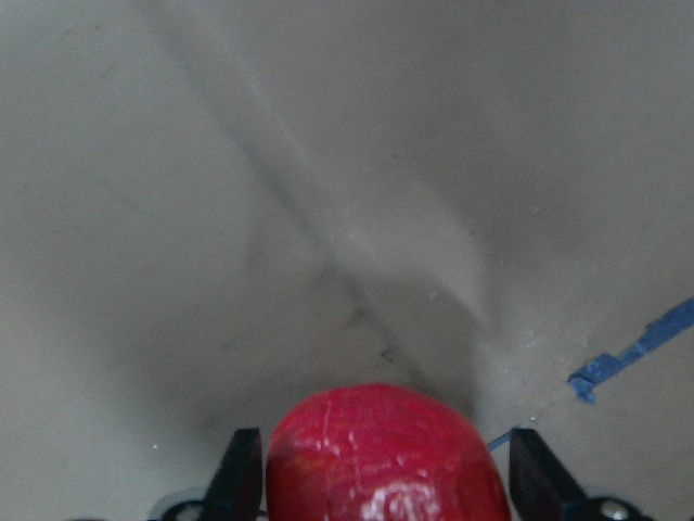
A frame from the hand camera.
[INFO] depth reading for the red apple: 15.0 centimeters
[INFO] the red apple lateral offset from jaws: 0.4 centimeters to the left
